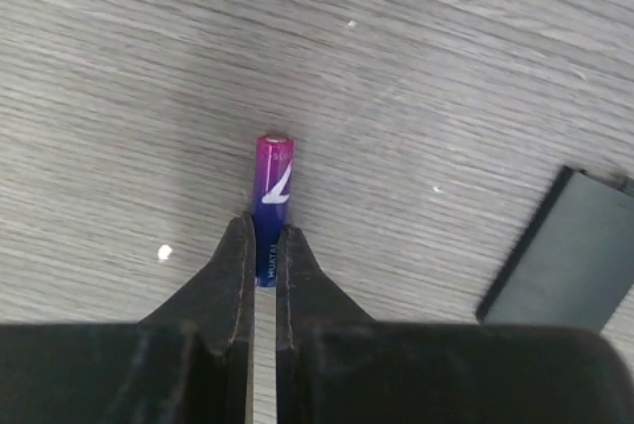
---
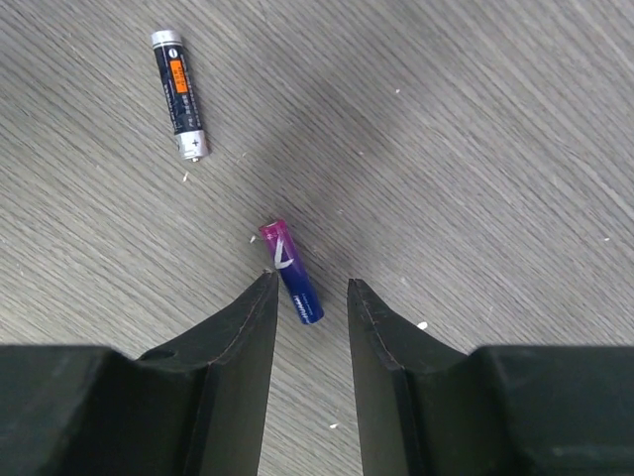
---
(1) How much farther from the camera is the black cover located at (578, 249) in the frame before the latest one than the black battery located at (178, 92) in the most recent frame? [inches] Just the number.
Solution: 0.9
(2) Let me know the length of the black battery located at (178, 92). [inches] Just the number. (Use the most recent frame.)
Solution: 1.7
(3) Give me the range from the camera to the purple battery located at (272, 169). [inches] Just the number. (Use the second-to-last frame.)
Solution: 5.4
